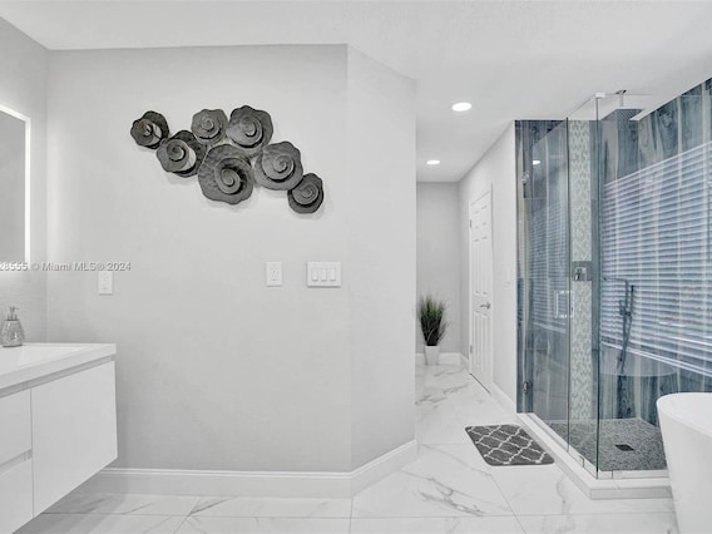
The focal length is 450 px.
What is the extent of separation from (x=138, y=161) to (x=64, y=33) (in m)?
0.67

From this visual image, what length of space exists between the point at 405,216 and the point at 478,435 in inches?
63.8

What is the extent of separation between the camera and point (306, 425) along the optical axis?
2.35 metres

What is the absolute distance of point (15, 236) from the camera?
222 cm

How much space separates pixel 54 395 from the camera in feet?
5.97

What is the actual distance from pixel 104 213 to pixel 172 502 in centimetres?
151

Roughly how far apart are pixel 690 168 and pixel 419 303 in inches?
137

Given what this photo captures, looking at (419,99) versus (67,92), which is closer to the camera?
(67,92)

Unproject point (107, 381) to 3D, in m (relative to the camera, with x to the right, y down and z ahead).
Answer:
(-1.15, 0.53, 2.15)

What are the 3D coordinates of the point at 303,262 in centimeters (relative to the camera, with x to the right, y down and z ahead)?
(-27, -2, 235)

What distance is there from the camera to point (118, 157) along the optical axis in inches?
94.7

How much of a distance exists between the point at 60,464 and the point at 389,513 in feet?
4.66

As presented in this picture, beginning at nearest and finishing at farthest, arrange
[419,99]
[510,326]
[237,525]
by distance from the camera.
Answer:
[237,525]
[419,99]
[510,326]

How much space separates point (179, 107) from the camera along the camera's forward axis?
239cm

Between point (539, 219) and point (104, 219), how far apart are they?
263 cm

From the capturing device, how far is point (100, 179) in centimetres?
241

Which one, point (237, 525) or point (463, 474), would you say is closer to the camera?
point (237, 525)

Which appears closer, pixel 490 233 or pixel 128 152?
pixel 128 152

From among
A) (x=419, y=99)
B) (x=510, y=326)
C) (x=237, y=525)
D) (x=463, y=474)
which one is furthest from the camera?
(x=510, y=326)

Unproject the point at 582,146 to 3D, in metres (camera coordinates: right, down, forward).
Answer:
(1.23, -0.65, 2.41)

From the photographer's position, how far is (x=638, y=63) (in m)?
2.46

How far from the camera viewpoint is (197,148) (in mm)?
2361

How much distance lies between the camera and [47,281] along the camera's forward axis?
2.43m
